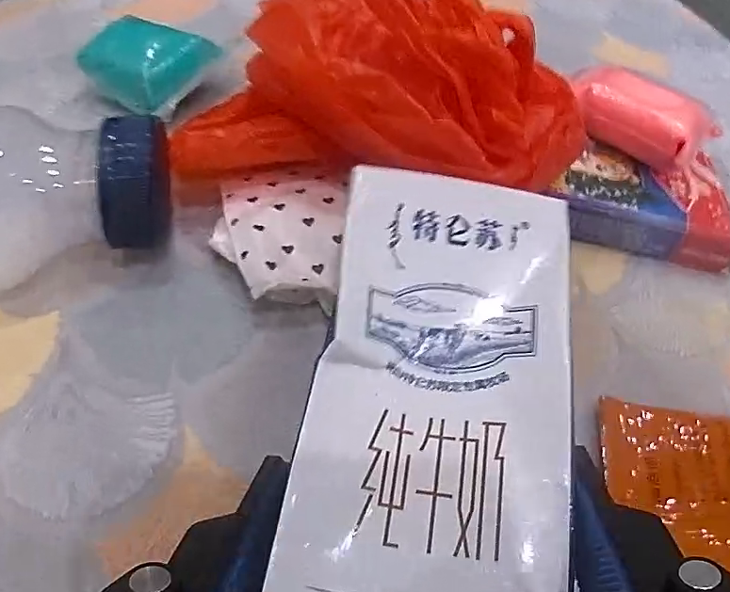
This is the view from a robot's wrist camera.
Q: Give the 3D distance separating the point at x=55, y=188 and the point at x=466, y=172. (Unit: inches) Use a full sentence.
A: The point at x=55, y=188 and the point at x=466, y=172 are 4.4 in apart.
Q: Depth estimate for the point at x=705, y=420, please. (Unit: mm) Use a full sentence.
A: The distance between the lens and the point at x=705, y=420 is 150 mm.
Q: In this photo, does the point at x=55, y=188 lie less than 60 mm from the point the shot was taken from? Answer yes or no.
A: No
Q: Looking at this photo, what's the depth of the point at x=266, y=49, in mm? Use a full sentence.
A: The point at x=266, y=49 is at a depth of 156 mm.
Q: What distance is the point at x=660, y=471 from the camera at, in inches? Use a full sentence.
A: In this image, the depth of the point at x=660, y=471 is roughly 5.5 in.
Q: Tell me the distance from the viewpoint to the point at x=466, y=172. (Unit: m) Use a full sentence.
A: The point at x=466, y=172 sits 0.143 m from the camera.
